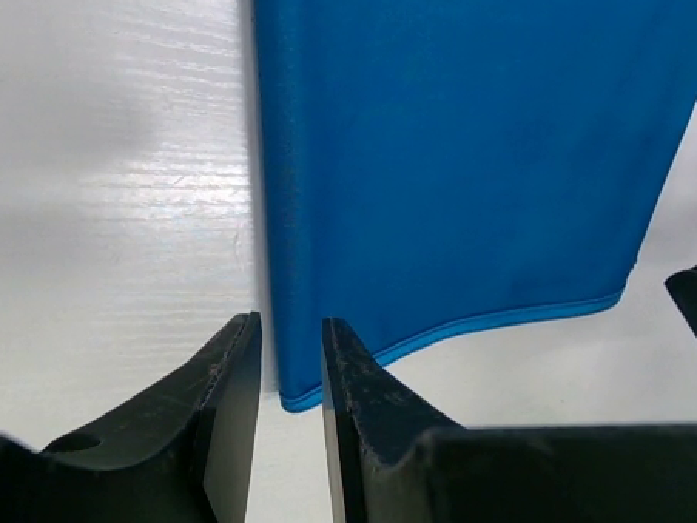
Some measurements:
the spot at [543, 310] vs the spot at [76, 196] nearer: the spot at [76, 196]
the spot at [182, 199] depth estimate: 20.0 cm
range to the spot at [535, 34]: 24.8 cm
